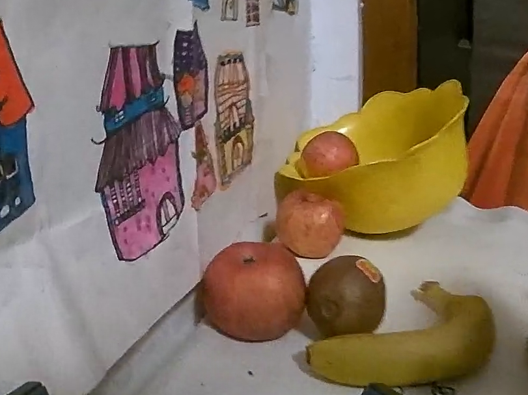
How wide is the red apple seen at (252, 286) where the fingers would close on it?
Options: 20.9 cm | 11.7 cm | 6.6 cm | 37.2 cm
6.6 cm
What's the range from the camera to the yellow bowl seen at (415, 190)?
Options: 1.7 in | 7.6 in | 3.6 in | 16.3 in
16.3 in
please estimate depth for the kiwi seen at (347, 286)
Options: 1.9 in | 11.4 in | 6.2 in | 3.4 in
11.4 in
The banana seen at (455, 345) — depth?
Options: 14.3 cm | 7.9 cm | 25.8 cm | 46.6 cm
25.8 cm
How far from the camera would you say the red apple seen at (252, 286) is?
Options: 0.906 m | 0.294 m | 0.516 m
0.294 m
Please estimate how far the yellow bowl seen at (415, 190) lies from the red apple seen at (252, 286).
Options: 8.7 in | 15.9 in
8.7 in
